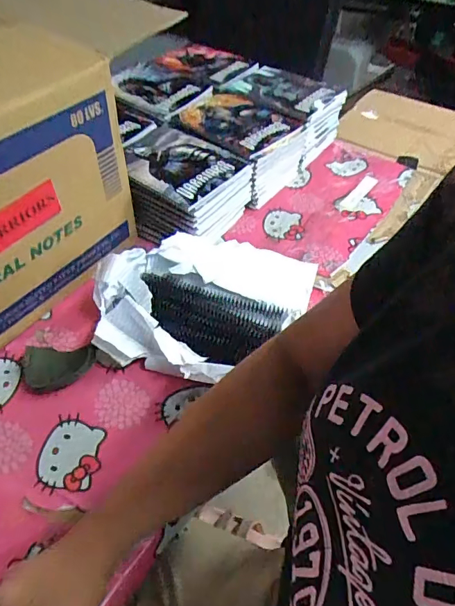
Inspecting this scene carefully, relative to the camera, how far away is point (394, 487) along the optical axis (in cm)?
22.2

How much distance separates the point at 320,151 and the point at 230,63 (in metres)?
0.27

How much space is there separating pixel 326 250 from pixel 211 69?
1.521ft

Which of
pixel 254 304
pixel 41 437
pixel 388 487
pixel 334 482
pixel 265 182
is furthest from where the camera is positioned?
pixel 265 182

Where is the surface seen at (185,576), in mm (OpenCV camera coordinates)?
(-43, 283, 467)

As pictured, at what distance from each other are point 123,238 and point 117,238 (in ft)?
0.04

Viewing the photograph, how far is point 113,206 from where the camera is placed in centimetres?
66.5

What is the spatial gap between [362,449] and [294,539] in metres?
0.07

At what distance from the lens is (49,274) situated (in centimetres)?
61.7

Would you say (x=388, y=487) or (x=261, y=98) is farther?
(x=261, y=98)

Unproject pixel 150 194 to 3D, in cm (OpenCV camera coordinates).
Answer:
(-11.7, -16.6, 69.2)

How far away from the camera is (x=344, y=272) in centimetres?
73.4

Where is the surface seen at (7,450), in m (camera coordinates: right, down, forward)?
(-0.258, 0.173, 0.530)

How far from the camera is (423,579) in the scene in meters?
0.19

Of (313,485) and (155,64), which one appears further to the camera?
(155,64)

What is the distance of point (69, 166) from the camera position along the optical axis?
559 millimetres

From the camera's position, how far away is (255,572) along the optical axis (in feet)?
1.57

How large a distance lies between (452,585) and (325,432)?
101 mm

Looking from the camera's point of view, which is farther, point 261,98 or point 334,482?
point 261,98

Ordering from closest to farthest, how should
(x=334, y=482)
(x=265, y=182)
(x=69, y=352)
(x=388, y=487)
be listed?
1. (x=388, y=487)
2. (x=334, y=482)
3. (x=69, y=352)
4. (x=265, y=182)

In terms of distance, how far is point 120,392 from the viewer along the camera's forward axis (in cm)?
57.5

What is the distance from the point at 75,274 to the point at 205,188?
0.763ft

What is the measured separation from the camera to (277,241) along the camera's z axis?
2.539 ft
